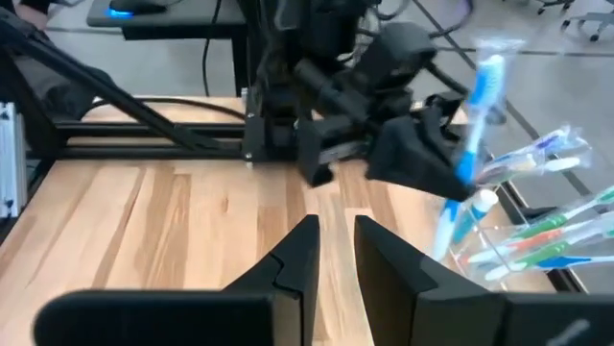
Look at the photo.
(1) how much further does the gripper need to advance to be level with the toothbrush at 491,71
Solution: Roughly 9.6 cm.
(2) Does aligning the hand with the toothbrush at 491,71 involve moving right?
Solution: Yes.
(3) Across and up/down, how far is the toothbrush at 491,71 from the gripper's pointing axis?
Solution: 9.7 cm right and 4.8 cm up.
